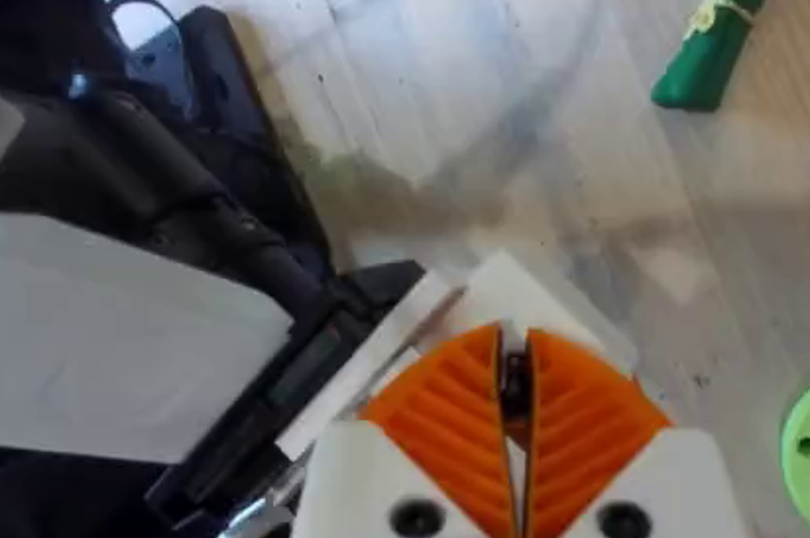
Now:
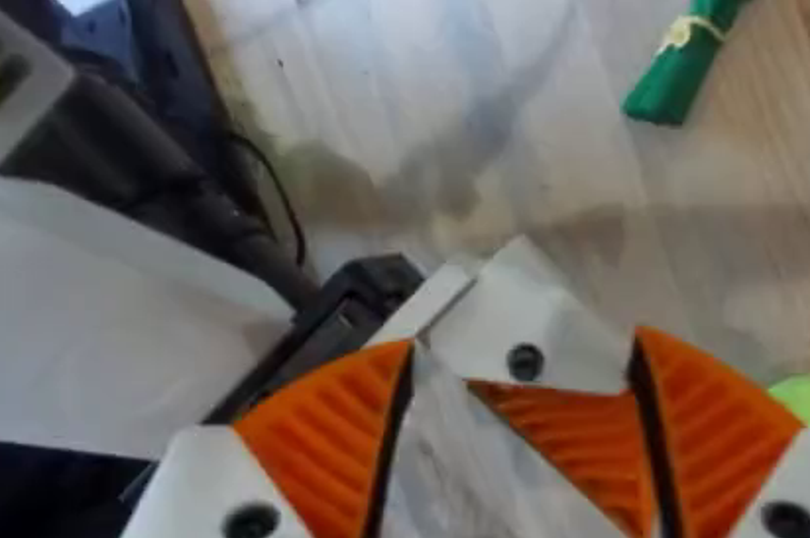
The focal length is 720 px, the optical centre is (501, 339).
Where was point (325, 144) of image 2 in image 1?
[365, 153]
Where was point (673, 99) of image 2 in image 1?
[703, 84]
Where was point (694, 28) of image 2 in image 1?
[719, 10]
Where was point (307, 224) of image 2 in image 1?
[348, 232]
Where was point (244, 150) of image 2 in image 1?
[291, 164]
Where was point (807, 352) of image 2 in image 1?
out of view
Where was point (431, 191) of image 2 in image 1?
[468, 194]
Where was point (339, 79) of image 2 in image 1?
[375, 90]
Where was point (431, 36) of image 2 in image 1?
[461, 41]
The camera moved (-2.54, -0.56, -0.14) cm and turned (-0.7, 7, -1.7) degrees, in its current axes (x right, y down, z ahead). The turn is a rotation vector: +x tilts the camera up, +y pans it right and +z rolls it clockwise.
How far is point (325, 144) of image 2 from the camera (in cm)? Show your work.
Same point in image 1: (365, 153)
Lens distortion: small
With the camera's turn undone = (365, 153) rotated by (0.7, -7, 1.7) degrees = (277, 132)
Shift in x = 277 - 325 = -48 px
Pixels from centre = 277 - 501 = -224 px
Depth = (focal length * move right - pixels from centre * move ahead) / shift = (720 * (-2.54) - (-224) * (-0.14)) / (-48) = (-1828.8 - 31.36) / (-48) = -1860.16 / (-48) = 38.8 cm
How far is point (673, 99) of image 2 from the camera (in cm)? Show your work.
Same point in image 1: (703, 84)
Lens distortion: small
With the camera's turn undone = (703, 84) rotated by (0.7, -7, 1.7) degrees = (619, 86)
Shift in x = 619 - 673 = -54 px
Pixels from centre = 619 - 501 = 118 px
Depth = (focal length * move right - pixels from centre * move ahead) / shift = (720 * (-2.54) - 118 * (-0.14)) / (-54) = (-1828.8 - (-16.52)) / (-54) = -1812.28 / (-54) = 33.6 cm
